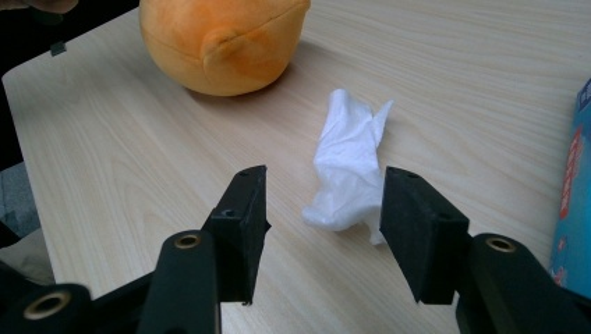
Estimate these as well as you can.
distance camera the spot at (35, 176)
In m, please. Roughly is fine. 0.28
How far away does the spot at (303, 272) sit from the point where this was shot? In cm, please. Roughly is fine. 17
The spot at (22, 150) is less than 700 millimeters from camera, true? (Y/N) Y
